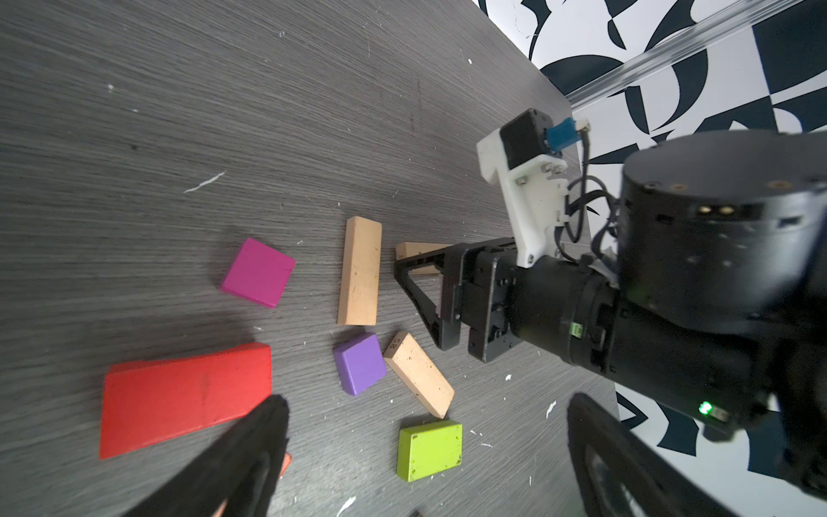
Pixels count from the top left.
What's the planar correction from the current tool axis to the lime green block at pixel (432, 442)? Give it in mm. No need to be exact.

8 right and 150 down

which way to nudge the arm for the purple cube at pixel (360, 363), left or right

left

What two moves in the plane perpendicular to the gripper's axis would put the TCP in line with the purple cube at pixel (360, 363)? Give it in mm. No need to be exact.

43 left and 71 down

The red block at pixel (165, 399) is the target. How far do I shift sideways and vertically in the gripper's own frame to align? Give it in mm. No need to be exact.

110 left and 22 down

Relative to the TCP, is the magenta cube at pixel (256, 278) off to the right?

no

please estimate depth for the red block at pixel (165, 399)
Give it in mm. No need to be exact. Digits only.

123

